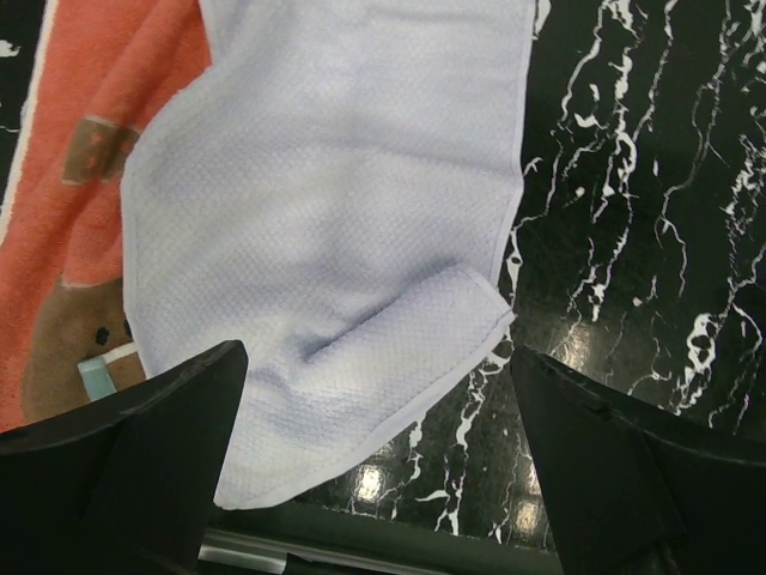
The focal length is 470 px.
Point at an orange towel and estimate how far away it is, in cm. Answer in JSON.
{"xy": [115, 59], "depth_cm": 27.4}
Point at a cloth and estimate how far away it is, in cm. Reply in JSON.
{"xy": [323, 194], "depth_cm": 29.7}
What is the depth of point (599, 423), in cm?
9.0
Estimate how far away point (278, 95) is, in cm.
27.6
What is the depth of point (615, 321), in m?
0.333
